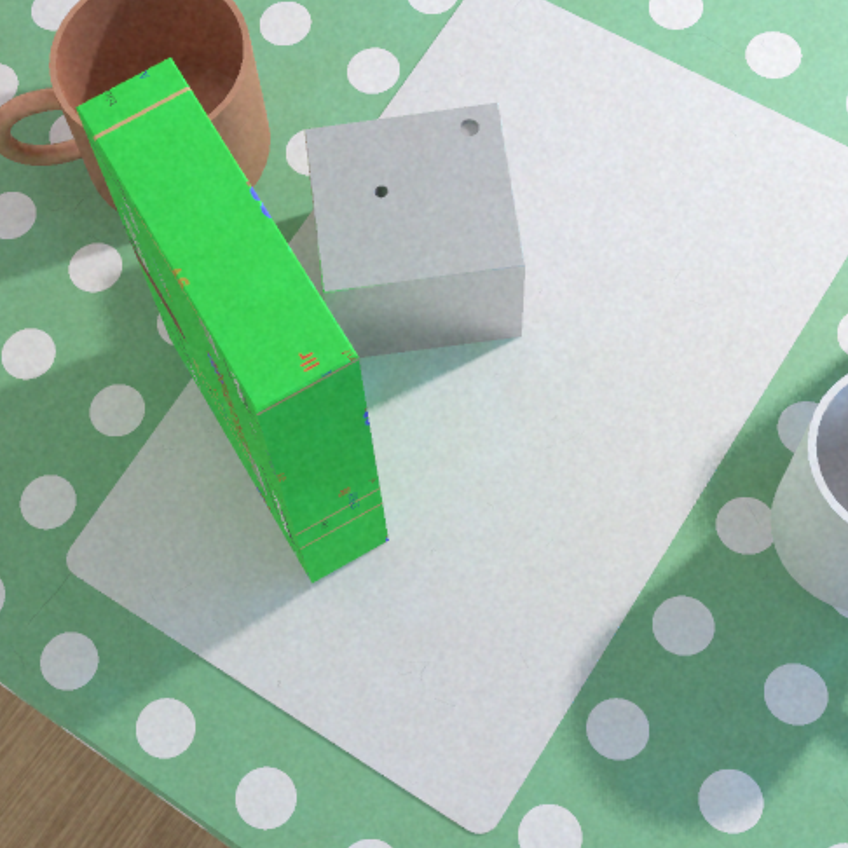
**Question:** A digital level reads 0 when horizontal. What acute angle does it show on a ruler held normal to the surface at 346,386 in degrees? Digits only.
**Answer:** 0

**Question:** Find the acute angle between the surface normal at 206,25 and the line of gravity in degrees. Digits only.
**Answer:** 90

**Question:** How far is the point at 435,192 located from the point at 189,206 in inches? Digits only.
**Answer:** 6.8

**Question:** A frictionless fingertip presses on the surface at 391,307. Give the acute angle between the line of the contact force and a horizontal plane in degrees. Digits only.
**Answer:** 0

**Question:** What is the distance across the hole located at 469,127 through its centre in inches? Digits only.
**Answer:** 0.3

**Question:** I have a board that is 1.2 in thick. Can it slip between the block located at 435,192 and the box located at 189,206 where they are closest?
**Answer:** no

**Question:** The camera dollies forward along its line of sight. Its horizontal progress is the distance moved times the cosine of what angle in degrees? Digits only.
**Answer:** 69

